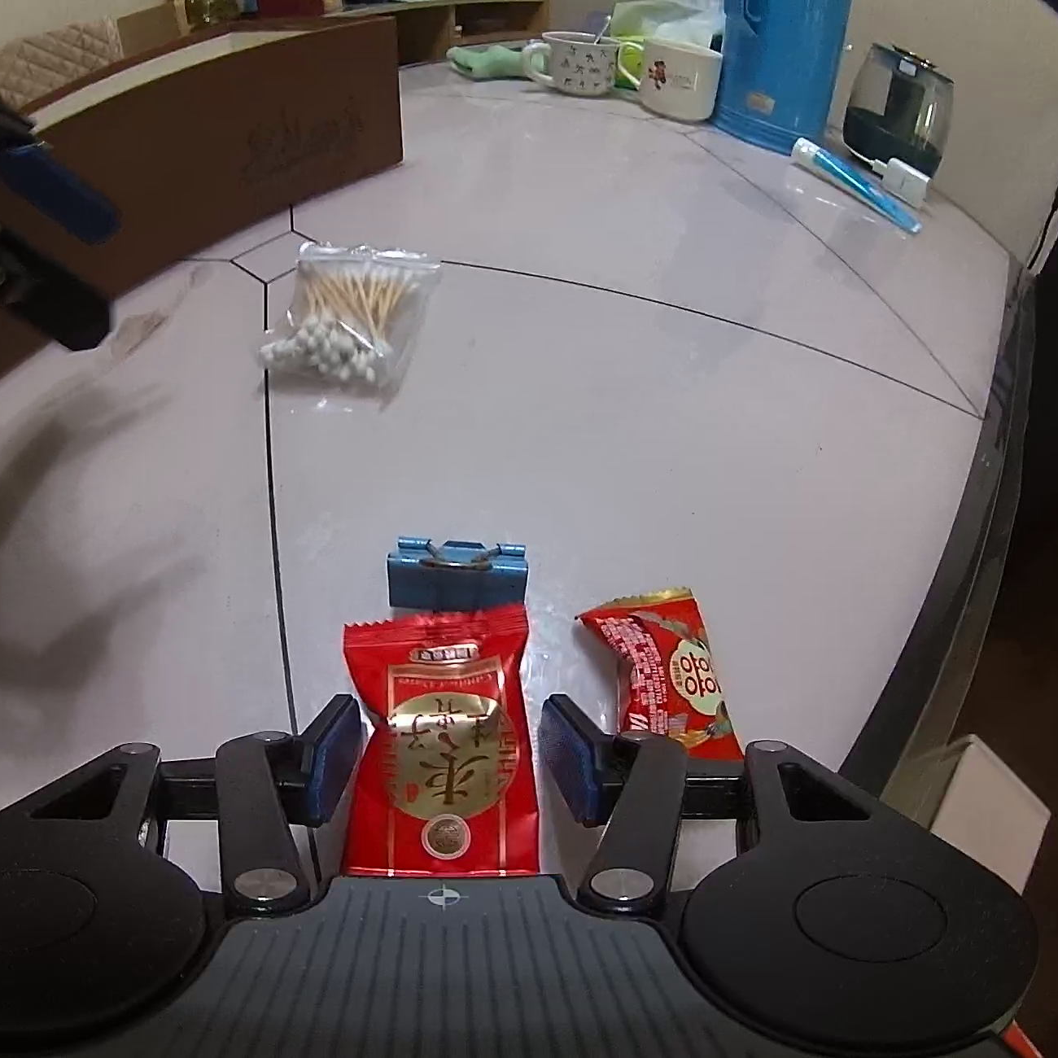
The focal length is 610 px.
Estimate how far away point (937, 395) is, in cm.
24.7
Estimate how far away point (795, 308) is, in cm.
27.9
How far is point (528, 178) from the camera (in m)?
0.36
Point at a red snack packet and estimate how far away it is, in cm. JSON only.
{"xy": [446, 773], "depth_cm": 12.8}
